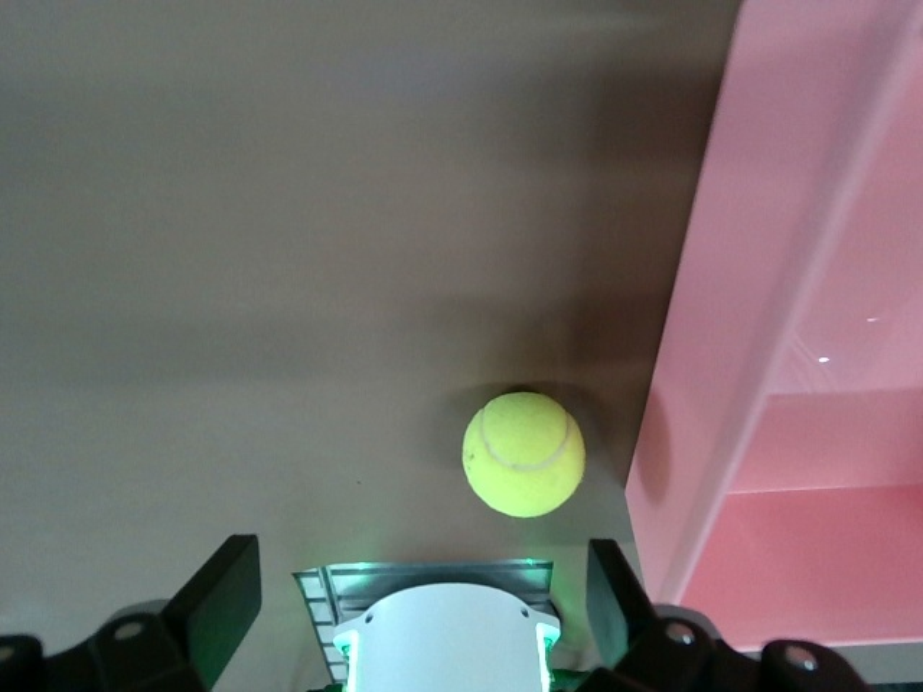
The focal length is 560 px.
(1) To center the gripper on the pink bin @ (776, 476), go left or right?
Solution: Right
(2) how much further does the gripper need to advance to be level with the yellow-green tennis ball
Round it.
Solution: Roughly 10 centimeters
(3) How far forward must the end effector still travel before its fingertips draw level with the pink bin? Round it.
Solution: Roughly 19 centimeters
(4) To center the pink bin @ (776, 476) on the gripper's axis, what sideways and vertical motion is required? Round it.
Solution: 22 centimeters right / 5 centimeters down
